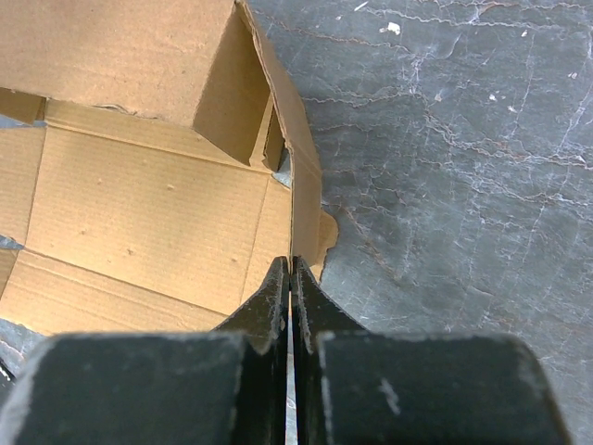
camera distance: pixel (44, 153) less than pixel (120, 57)? Answer yes or no. -> no
closest to cam between pixel (100, 195) and pixel (449, 193)? -> pixel (449, 193)
From the camera, how far is pixel (523, 97)? Measure in centimetres. Roughly is fine. Digits only. -> 18
Of the two, pixel (190, 176) and pixel (392, 411), which one is farther back? -> pixel (190, 176)
Now find how far pixel (120, 57) is from pixel (190, 176). Measure in centimetres. Roughly is fine. Digits only. -> 11
